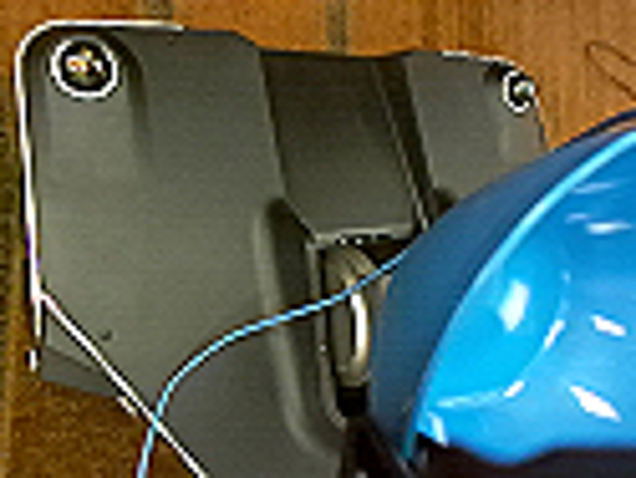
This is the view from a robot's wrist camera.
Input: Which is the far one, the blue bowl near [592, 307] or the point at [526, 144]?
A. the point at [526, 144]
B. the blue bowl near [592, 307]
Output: A
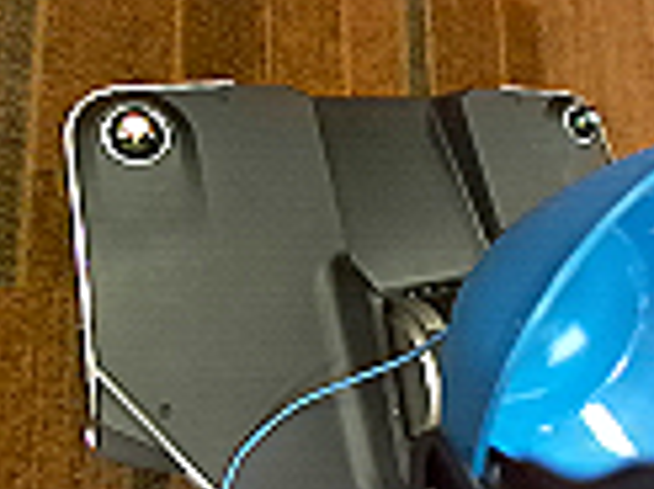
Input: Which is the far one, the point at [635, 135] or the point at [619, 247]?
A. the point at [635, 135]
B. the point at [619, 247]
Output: A
